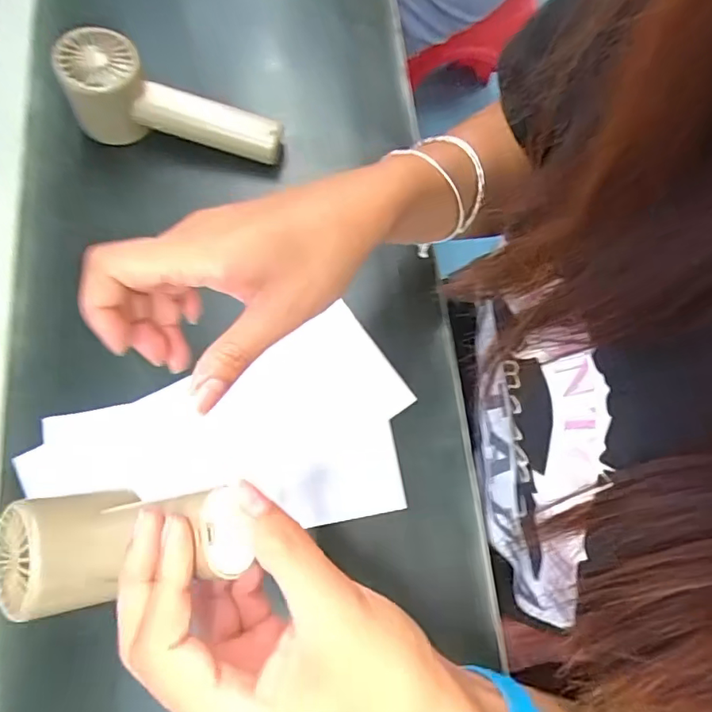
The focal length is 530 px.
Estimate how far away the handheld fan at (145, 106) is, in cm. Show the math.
Opposite edges: (56, 39), (278, 165)
Physical span ≈ 19.7 cm
Span in pixels = √((278 - 56)² + (165 - 39)²) = 255 px
Depth = focal length × physical span / span in pixels = 530 × 19.7 / 255 = 40.9 cm
